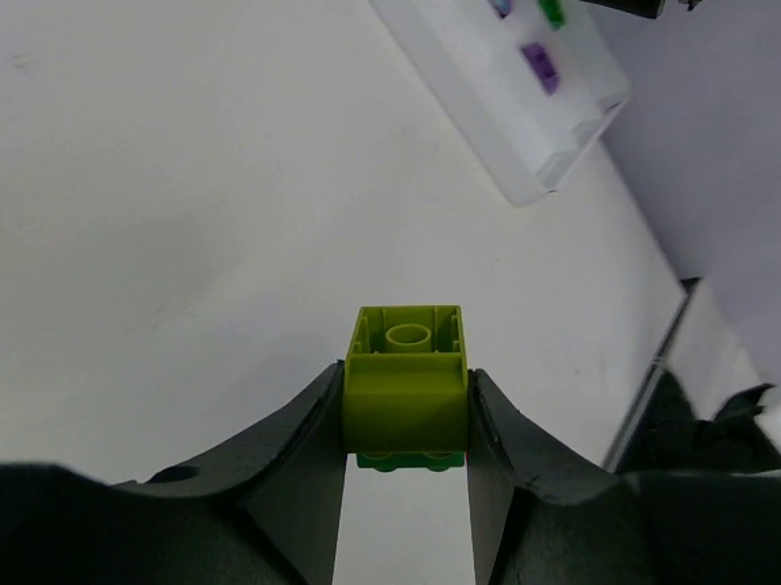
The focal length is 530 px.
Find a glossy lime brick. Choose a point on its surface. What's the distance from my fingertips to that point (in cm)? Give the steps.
Where the fingertips would meet: pixel (408, 376), depth ≈ 14.9 cm
Glossy lime brick: pixel (405, 378), depth ≈ 13.3 cm
Ahead = object depth − fingertip depth = 13.3 − 14.9 = -1.6 cm
Right of the fingertips ≈ 0.0 cm
Down from the fingertips ≈ -0.1 cm
Total distance = √(ahead² + right² + down²) = √((-1.6)² + 0.0² + (-0.1)²) = 1.6 cm
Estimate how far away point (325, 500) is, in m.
0.108
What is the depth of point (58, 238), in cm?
30.0
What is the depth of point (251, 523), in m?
0.061
